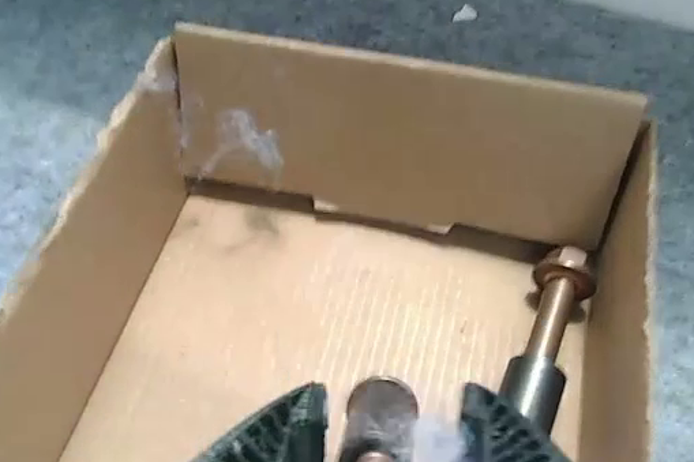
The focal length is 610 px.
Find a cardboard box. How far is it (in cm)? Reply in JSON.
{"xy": [408, 134], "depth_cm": 19.5}
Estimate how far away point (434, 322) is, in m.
0.201
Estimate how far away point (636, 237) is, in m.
0.171
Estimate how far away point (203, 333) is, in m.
0.199
